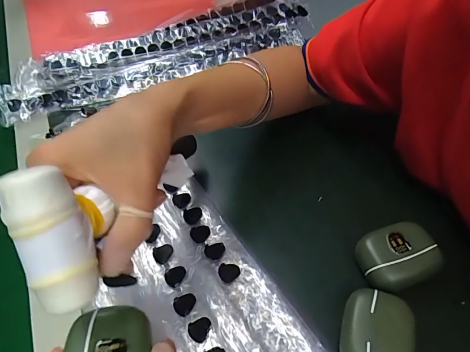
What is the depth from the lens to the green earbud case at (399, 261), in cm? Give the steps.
Edges: (362, 271), (433, 240)
True size across the line of sight ≈ 6.1 cm
Apparent size = sqrt((433 - 362)^2 + (271 - 240)^2) = 77 px
Focal length ≈ 340 px
Distance from the camera = focal length * true size / apparent size = 340 * 6.1 / 77 = 26.9 cm
